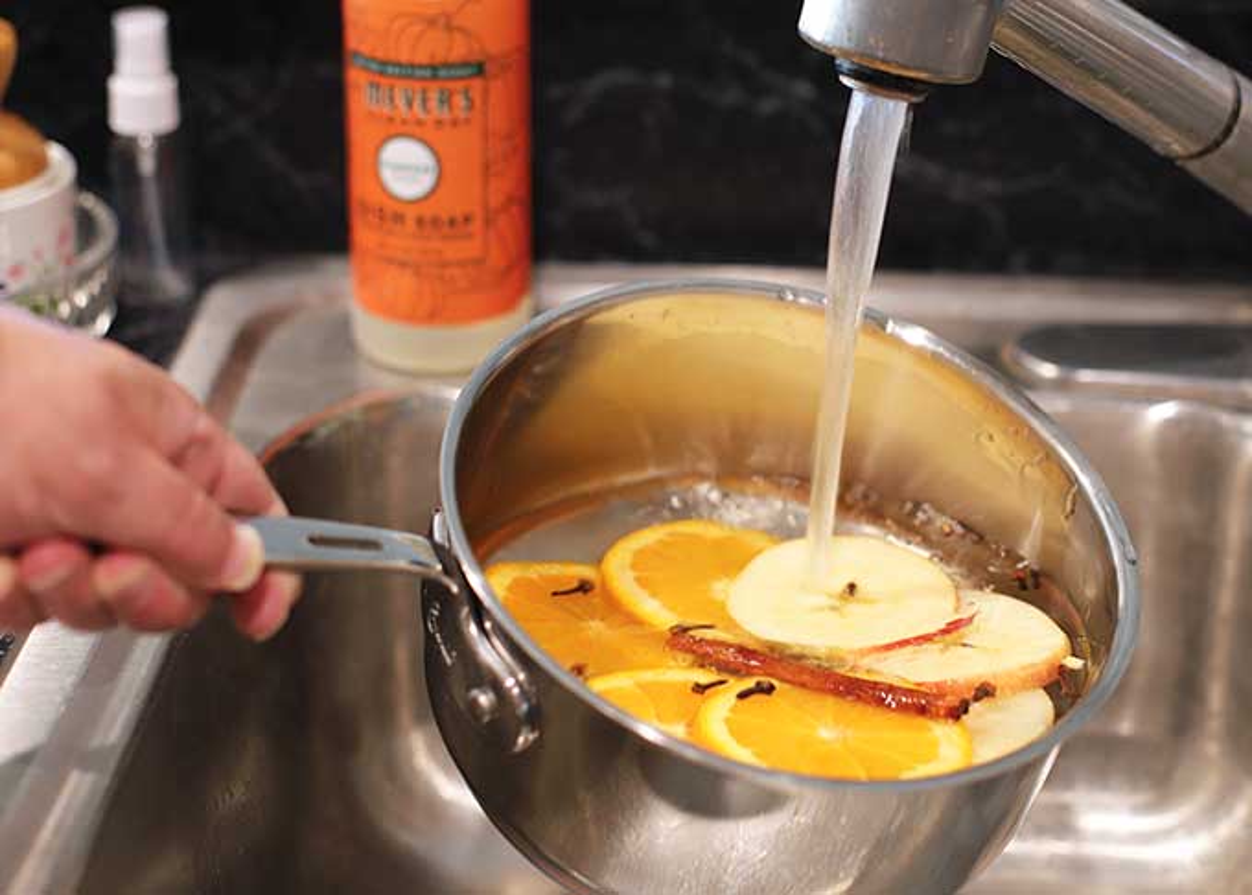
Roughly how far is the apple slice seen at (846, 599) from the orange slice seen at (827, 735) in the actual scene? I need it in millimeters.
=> Approximately 69 millimeters.
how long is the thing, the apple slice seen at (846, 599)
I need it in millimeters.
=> It measures roughly 65 millimeters.
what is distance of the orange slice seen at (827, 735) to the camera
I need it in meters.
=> About 0.618 meters.
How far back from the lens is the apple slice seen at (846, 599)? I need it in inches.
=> Looks like 26.7 inches.
